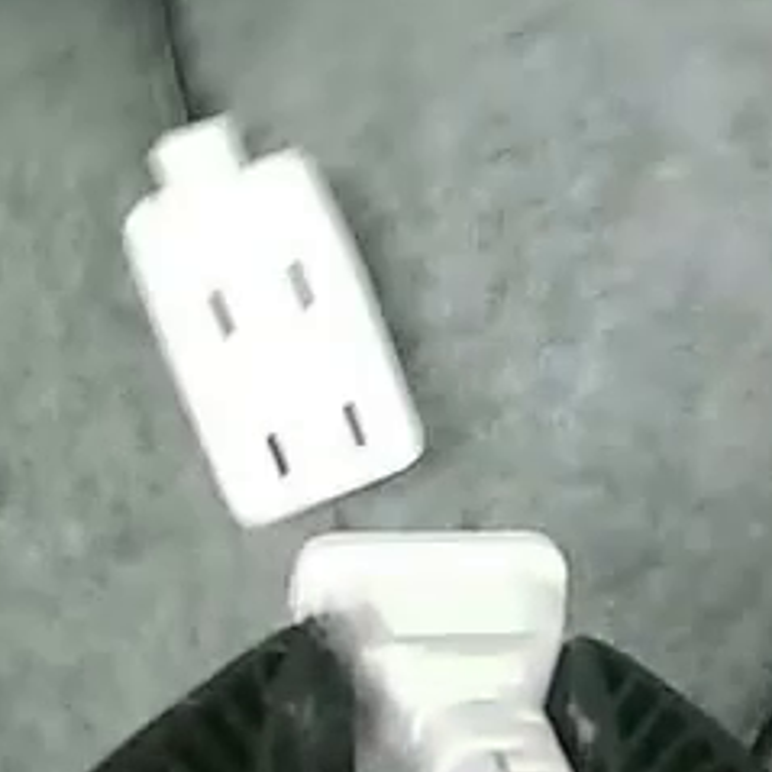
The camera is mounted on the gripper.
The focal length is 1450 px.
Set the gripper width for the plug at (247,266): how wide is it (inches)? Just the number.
1.2
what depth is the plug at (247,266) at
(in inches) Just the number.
8.3
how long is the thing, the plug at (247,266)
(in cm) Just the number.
5.8
